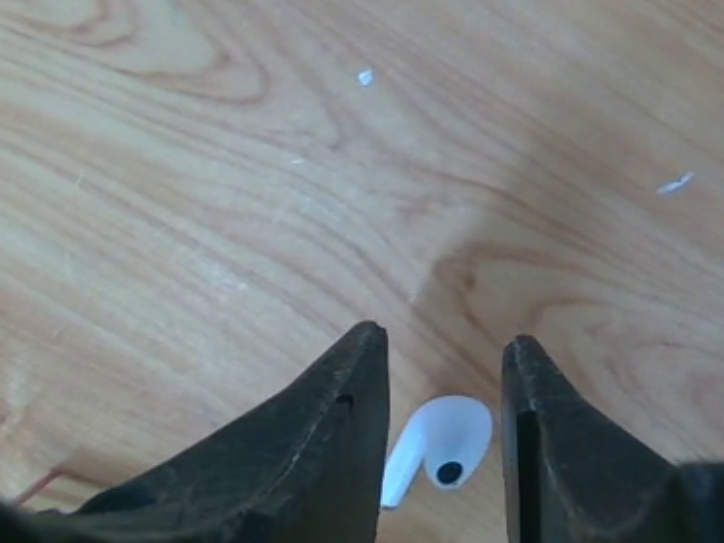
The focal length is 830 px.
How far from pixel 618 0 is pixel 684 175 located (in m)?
0.036

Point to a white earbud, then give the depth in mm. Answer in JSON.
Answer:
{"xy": [437, 448], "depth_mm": 176}

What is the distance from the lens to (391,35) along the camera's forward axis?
0.161 meters

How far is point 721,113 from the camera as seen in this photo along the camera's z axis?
5.94 inches

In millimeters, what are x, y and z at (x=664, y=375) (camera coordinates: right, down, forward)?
(61, 21, 163)

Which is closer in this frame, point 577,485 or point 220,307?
point 577,485

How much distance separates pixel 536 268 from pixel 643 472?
88 millimetres

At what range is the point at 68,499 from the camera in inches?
7.41

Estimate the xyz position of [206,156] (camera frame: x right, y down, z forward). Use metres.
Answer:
(-0.031, -0.024, 0.174)

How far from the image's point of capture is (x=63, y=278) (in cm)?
18.6

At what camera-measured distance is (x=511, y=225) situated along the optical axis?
0.164 metres

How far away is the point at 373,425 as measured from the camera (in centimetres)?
14.0

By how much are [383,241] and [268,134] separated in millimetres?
31

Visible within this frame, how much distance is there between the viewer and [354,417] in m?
0.116

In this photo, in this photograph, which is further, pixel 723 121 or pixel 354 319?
pixel 354 319

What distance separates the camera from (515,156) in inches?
6.33

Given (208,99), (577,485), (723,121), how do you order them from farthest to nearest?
(208,99) → (723,121) → (577,485)
